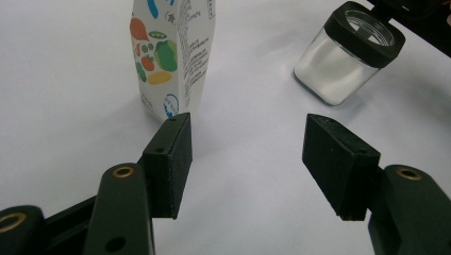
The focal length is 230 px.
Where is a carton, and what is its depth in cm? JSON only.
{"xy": [171, 23], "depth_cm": 13.0}
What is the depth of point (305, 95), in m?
0.272
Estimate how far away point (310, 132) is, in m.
0.102
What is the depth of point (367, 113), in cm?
28.9
